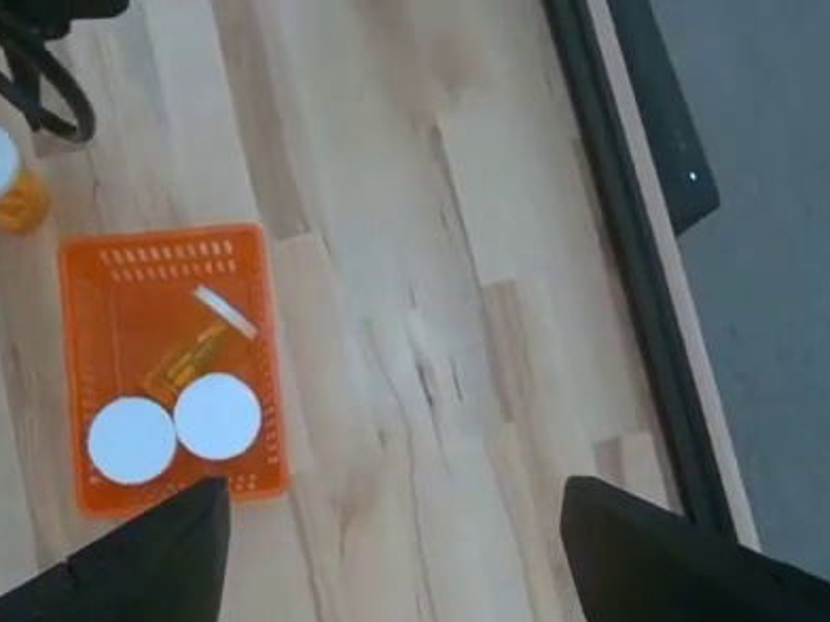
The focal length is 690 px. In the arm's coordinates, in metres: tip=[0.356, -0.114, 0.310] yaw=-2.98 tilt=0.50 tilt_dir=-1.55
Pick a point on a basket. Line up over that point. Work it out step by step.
Basket: at (87, 269)
Going straight down, the gripper lands at: (306, 482)
Error right in the picture ≈ -0.129 m
Error up in the picture ≈ 0.121 m
Picture right, in the arm's axes = (cos(yaw), sin(yaw)) = (cos(-2.98), sin(-2.98)) = (-0.987, -0.161)
Picture up, in the arm's axes = (-sin(yaw), cos(yaw)) = (0.161, -0.987)
Move = error right · picture right + error up · picture up = -0.129 · (-0.987, -0.161) + 0.121 · (0.161, -0.987) = (0.147, -0.099) m
Target = tip + move = (0.356, -0.114) + (0.147, -0.099) = (0.503, -0.213) m
Length of the move = √(0.147² + (-0.099)²) = 0.177 m
Lined up before moving (within 0.02 m)? 0.177 ≥ 0.02, so no
